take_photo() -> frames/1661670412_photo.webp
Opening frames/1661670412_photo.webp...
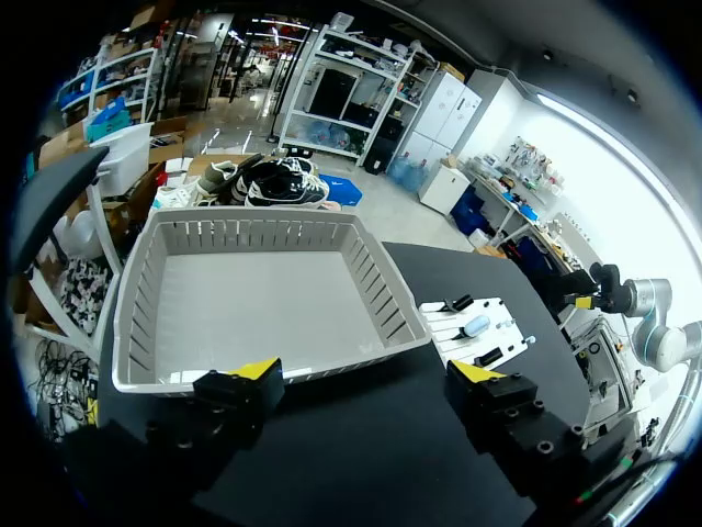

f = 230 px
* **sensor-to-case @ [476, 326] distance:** 0.36 m.
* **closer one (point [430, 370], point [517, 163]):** Point [430, 370].
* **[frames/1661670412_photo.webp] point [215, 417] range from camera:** 0.05 m.
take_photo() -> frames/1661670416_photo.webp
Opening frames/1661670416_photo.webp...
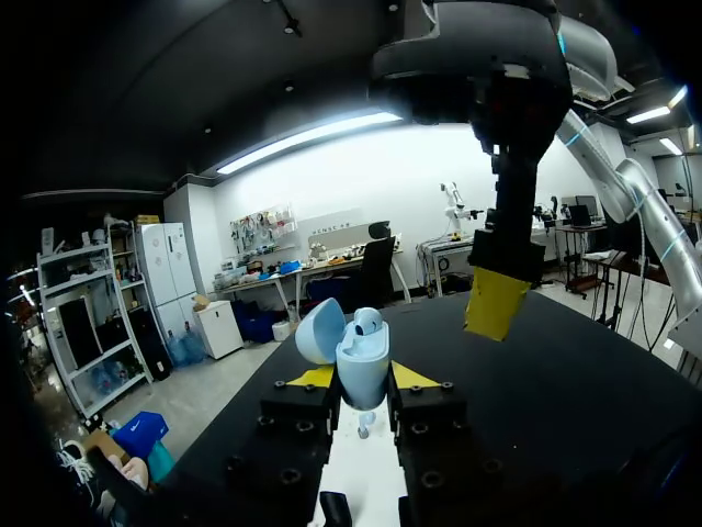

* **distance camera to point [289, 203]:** 3.08 m.
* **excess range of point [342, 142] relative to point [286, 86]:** 0.82 m.
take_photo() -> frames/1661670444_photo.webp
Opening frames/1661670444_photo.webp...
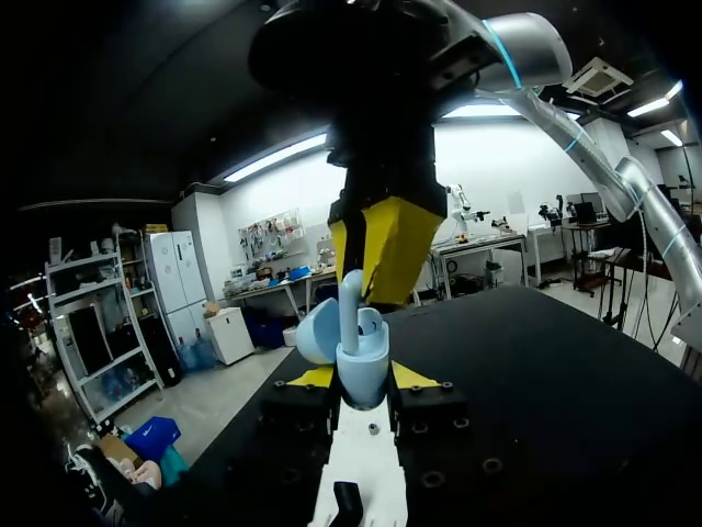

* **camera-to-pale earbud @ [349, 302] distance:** 0.09 m.
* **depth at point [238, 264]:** 3.41 m.
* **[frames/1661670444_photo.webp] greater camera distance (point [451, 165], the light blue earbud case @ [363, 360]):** Point [451, 165].
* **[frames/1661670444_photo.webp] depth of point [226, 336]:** 2.26 m.
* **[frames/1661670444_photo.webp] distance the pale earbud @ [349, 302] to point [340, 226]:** 0.04 m.
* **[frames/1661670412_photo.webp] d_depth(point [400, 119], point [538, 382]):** 2.31 m.
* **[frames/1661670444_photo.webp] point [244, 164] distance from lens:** 2.75 m.
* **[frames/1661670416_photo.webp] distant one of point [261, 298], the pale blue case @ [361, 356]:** Point [261, 298].
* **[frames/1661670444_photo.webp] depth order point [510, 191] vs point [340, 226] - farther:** Point [510, 191].
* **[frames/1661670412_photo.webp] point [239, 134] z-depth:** 2.40 m.
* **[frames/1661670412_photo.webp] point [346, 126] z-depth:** 2.64 m.
